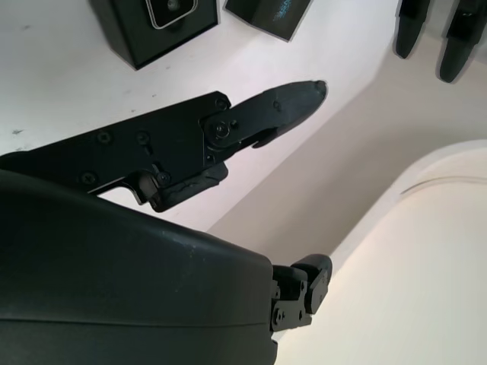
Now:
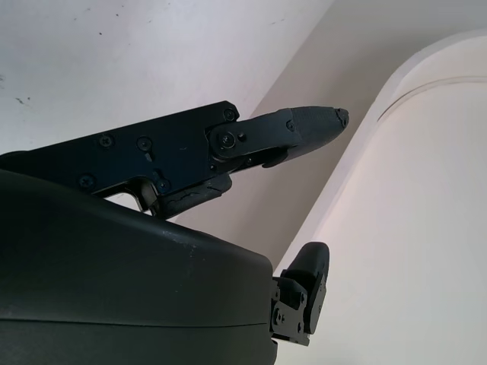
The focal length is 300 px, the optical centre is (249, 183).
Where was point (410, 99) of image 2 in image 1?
[426, 188]
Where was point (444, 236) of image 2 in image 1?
[441, 341]
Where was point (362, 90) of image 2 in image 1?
[380, 169]
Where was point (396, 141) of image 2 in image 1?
[405, 228]
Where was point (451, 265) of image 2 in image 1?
out of view
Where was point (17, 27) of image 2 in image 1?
[54, 106]
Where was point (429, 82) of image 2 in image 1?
[448, 176]
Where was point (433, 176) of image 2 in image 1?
[438, 273]
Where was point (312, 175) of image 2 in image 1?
[314, 244]
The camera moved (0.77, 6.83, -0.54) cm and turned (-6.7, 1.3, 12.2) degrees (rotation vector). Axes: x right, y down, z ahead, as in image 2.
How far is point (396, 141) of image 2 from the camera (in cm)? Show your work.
Same point in image 1: (405, 228)
Lens distortion: small
Corrected for the turn = (405, 228) rotated by (6.7, -1.3, -12.2) degrees = (398, 160)
Shift in y = 160 - 141 = 19 px
Pixels from centre = 160 - 183 = -23 px
Depth = (focal length · move down - pixels from centre · move ahead) / shift = (300 · 6.83 - (-23) · (-0.54)) / 19 = (2049 - 12.42) / 19 = 2036.58 / 19 = 107.2 cm
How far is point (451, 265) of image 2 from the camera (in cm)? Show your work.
Same point in image 1: out of view, so can't triangulate
Depth by eye ≈ 90.5 cm
